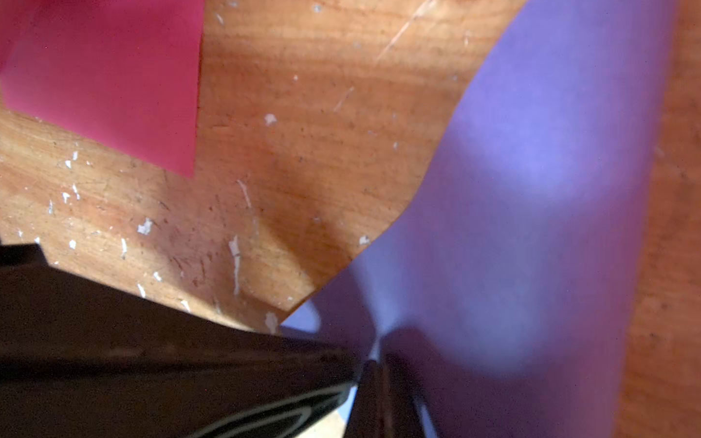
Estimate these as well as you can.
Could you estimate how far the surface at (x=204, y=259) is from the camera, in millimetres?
Depth: 135 millimetres.
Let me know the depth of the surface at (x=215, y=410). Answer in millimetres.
71 millimetres.
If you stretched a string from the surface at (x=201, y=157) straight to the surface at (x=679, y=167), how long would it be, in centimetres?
Roughly 13.8 centimetres.
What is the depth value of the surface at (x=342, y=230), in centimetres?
Roughly 10.0 centimetres.
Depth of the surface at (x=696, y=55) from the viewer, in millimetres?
Around 54 millimetres.
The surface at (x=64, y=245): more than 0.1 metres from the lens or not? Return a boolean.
true
